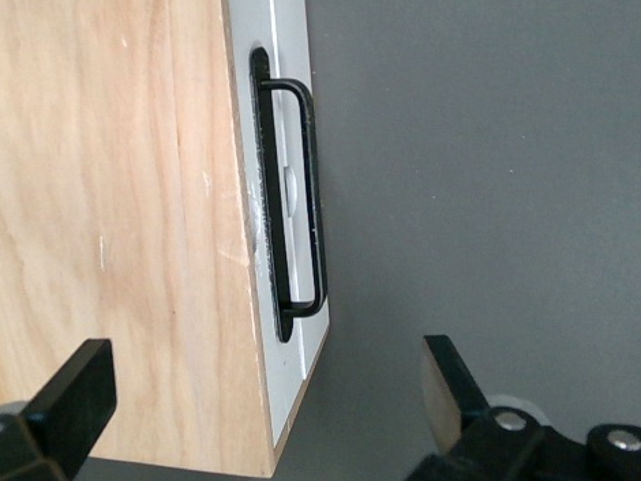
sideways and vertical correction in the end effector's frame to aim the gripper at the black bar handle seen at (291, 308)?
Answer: 0.2 cm to the right, 5.2 cm down.
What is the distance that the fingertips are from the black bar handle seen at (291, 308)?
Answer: Approximately 21.1 cm.
